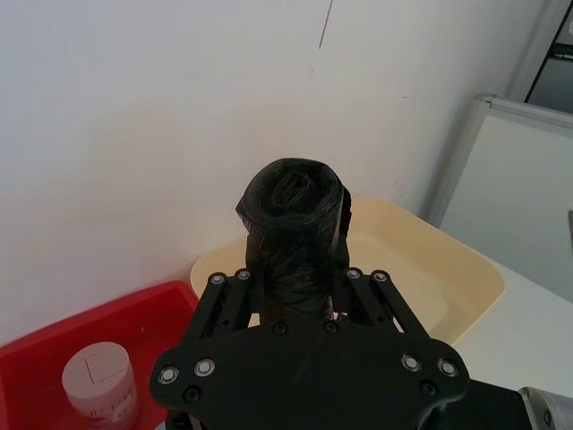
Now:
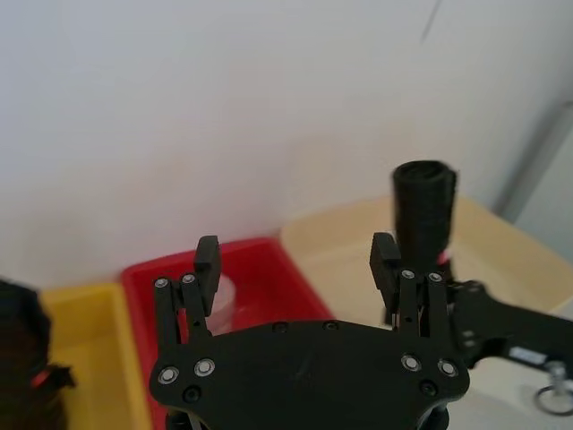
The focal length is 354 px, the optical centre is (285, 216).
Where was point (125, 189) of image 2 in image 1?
out of view
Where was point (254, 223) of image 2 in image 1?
[158, 268]
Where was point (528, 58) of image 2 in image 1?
[431, 60]
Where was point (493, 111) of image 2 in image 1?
[406, 114]
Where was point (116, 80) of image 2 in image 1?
out of view
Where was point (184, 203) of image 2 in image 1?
[59, 265]
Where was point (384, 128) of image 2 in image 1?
[293, 145]
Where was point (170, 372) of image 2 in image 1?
on the gripper
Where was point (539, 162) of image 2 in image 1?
[457, 156]
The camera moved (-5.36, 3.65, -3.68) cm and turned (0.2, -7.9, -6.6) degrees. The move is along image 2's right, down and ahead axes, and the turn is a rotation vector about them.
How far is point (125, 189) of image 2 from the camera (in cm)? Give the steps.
In image 1: out of view, so can't triangulate
Depth by eye ≈ 32.4 cm
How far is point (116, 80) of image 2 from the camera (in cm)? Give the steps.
In image 1: out of view, so can't triangulate
Depth by eye ≈ 27.6 cm
